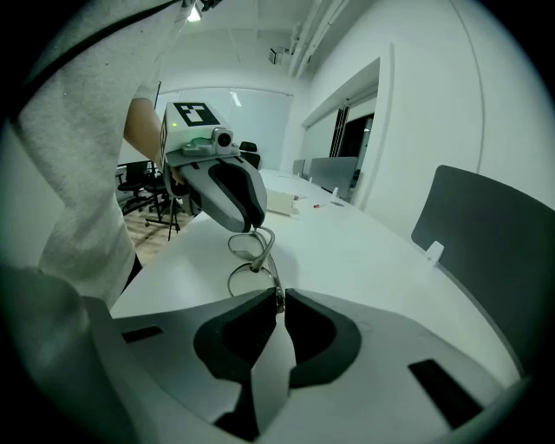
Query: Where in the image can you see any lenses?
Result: (250,257)
